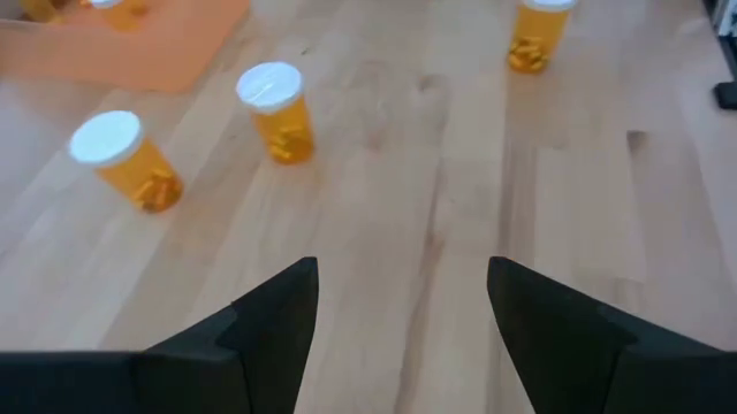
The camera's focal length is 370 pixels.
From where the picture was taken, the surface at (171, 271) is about 255 mm away.
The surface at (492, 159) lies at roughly 288 mm from the camera.
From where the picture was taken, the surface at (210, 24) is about 365 mm away.
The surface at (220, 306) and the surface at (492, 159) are 221 mm apart.
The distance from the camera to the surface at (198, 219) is 277 mm.
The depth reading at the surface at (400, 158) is 295 mm.
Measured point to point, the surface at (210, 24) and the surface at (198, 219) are 212 mm apart.
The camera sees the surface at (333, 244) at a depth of 258 mm.
